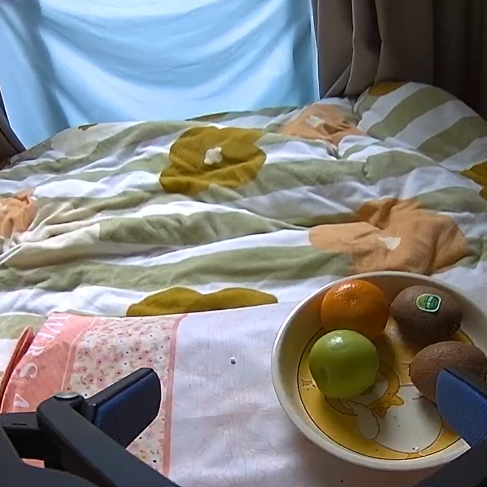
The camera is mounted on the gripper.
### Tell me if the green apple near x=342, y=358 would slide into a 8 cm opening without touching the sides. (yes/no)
yes

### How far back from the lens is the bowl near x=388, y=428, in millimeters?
Somewhere near 324 mm.

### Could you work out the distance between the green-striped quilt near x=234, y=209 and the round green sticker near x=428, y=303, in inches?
Approximately 23.1 in.

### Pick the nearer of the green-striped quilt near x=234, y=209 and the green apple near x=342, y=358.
That would be the green apple.

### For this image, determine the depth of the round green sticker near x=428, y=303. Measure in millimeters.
The camera is 368 mm from the round green sticker near x=428, y=303.

